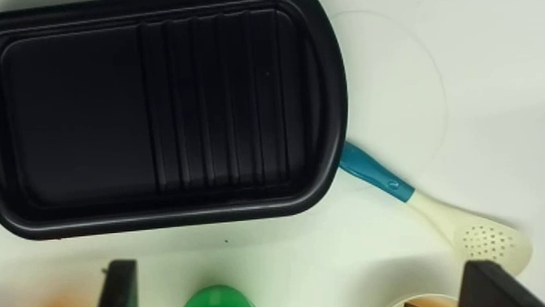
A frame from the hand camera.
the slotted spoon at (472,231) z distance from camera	44.1 centimetres.
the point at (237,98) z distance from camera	41.9 centimetres.
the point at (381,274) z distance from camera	44.6 centimetres.
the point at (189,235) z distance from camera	42.9 centimetres.
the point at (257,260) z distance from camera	43.6 centimetres.
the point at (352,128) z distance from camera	43.0 centimetres.
